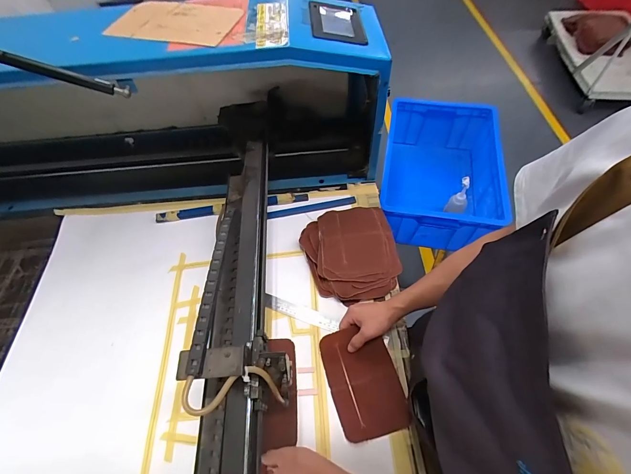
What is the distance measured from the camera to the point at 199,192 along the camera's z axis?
2.909 feet

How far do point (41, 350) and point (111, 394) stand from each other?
0.197m

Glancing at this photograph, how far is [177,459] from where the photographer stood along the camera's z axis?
56.1 cm

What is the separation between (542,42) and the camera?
2.145 metres

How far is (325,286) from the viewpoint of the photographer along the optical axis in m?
0.704

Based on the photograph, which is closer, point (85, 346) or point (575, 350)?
point (575, 350)

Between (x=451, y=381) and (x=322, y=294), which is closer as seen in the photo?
(x=451, y=381)

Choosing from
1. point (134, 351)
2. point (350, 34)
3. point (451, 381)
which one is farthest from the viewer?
point (134, 351)

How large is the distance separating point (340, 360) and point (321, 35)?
0.629 meters

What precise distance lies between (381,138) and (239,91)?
40.6 cm

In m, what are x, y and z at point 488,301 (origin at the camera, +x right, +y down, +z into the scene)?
(0.179, 0.066, 0.329)

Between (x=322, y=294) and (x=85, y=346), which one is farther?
(x=85, y=346)

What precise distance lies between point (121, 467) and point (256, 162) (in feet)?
2.471

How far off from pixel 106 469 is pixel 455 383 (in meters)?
0.806

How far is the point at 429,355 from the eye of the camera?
0.430 meters

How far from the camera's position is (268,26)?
0.602m

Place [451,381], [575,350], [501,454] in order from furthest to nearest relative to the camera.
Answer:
[451,381], [501,454], [575,350]

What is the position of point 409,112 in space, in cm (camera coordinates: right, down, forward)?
(32.9, -43.6, 110.8)

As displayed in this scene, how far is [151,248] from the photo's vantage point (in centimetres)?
83.9

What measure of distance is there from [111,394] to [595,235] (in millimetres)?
980

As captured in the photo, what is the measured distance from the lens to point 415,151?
1219mm

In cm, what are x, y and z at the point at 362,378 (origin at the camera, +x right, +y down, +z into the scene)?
(9.1, 27.1, 60.7)

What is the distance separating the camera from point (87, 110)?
35.36 inches
